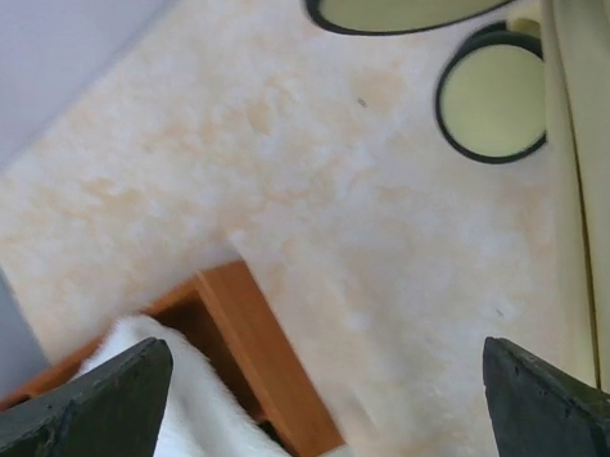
On which side of the wooden tray located at (215, 308) do the gripper's jaws appear in the photo, left or right?
right
Does 20 centimetres of forward motion undershoot the wooden tray located at (215, 308), in terms of where the gripper's fingertips end up? Reply YES or NO.
NO
